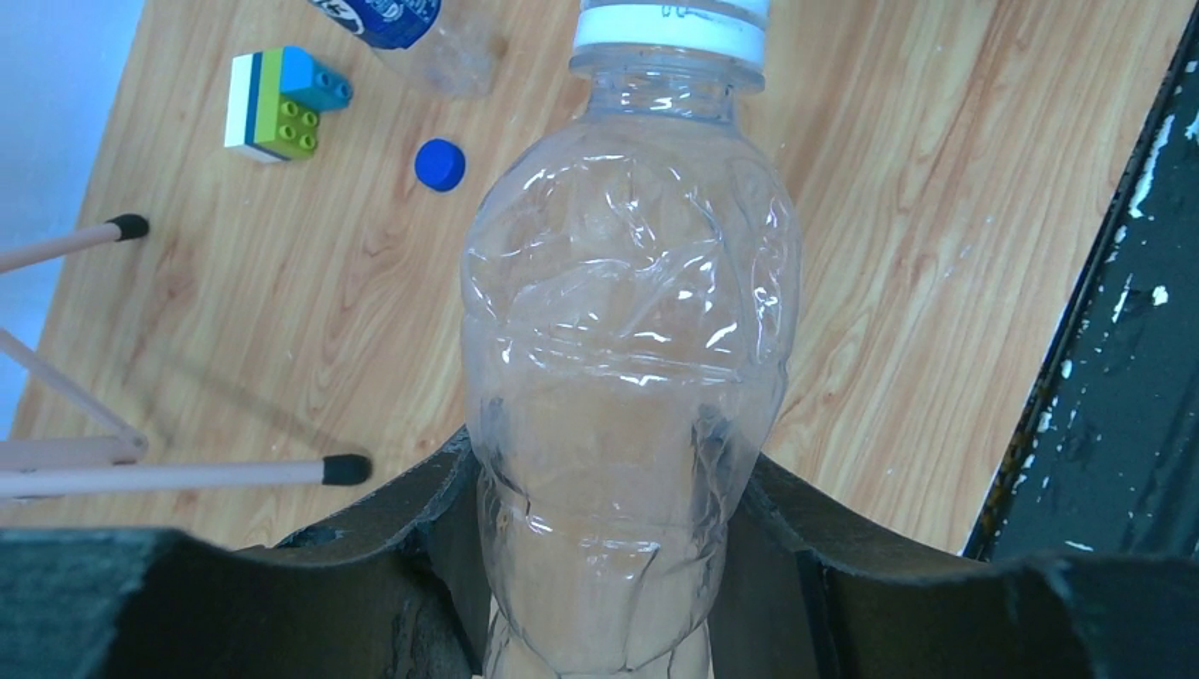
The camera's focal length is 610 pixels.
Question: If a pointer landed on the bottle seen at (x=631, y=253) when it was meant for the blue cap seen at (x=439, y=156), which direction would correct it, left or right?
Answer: left

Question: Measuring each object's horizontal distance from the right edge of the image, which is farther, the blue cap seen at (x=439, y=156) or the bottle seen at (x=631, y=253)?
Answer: the blue cap

